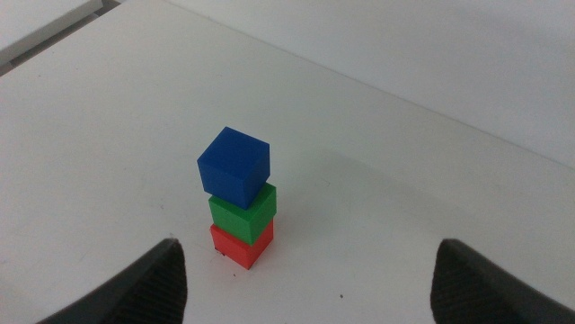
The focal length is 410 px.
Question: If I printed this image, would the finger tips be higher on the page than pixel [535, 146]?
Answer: No.

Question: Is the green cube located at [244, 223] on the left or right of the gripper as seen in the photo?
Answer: Left.

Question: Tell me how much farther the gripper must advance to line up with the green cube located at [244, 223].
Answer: 24.9 centimetres.

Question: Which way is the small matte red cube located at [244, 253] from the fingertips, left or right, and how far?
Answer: 5.1 centimetres left.

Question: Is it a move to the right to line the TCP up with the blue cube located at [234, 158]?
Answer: No.

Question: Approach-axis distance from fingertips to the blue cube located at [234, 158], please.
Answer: 24.9 centimetres.

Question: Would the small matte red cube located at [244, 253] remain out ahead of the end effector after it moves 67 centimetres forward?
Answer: No.

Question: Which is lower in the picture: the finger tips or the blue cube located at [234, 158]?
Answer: The finger tips.

